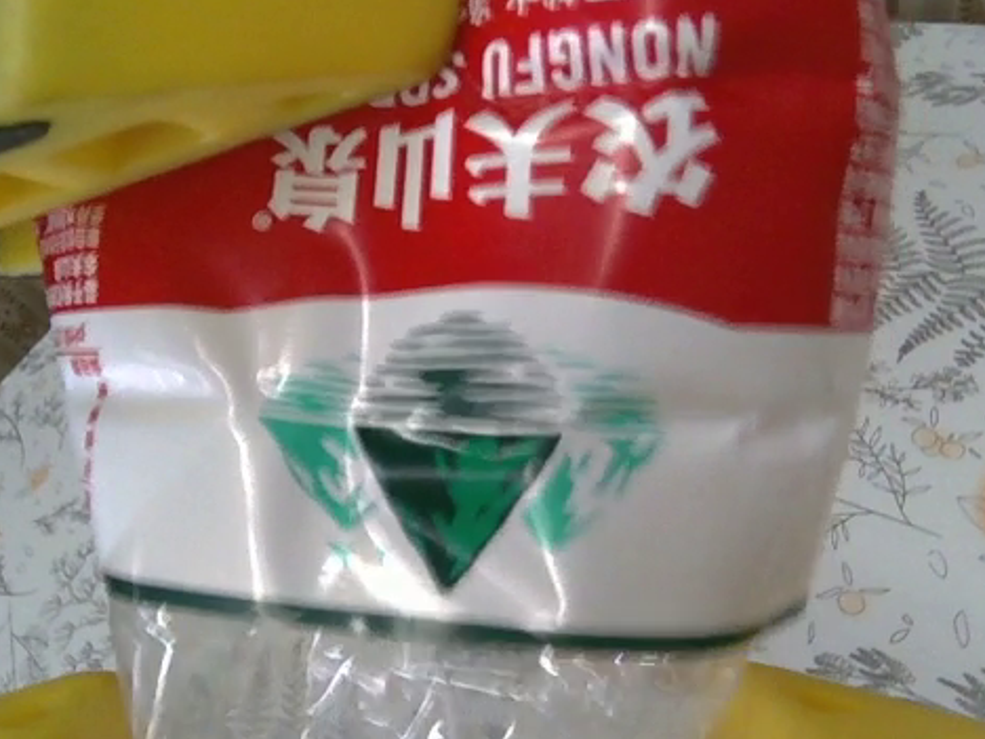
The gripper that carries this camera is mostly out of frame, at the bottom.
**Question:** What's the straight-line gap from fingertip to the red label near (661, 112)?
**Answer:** 6.8 cm

